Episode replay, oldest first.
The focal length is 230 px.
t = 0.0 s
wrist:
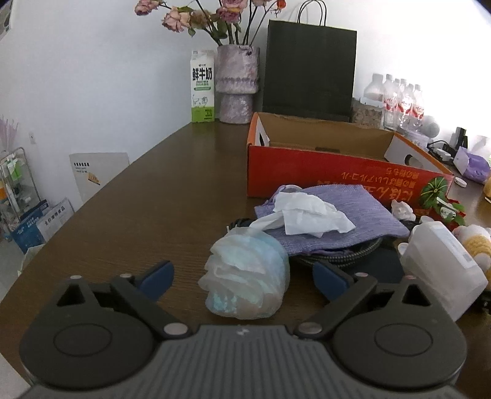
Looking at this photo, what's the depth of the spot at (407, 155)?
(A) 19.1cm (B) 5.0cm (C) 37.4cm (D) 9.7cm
C
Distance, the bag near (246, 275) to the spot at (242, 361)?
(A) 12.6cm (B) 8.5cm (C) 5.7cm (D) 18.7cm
B
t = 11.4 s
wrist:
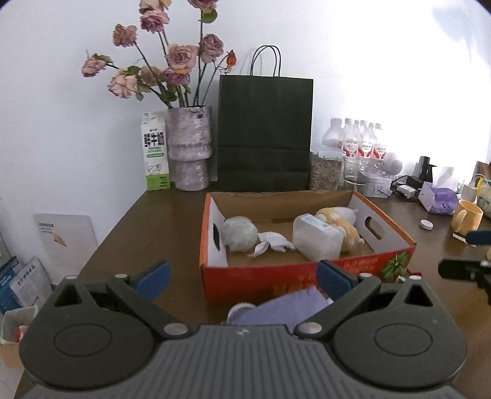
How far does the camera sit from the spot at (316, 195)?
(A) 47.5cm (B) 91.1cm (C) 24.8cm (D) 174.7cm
A
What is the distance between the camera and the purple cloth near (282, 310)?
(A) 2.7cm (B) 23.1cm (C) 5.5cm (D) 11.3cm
B
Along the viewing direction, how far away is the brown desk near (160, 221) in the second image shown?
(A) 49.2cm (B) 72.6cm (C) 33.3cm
A
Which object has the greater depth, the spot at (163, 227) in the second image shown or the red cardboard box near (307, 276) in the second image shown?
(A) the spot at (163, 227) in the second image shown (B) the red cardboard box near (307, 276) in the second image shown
A
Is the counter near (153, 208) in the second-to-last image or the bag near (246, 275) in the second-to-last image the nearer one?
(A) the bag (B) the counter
A
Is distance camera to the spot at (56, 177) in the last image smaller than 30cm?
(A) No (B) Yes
A
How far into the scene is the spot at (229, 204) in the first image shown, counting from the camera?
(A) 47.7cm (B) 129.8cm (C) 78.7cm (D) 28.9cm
D
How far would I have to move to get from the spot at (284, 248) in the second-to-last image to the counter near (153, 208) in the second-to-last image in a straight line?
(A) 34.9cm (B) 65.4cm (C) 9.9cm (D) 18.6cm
D
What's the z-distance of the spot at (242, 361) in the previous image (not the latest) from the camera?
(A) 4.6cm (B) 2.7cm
A
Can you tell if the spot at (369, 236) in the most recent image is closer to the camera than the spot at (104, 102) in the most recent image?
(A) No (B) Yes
B
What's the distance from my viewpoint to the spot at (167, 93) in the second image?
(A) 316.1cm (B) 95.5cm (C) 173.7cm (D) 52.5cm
D
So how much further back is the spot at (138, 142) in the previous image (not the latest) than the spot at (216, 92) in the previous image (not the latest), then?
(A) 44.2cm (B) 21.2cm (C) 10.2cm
B
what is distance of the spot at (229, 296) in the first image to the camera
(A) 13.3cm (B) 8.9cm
A
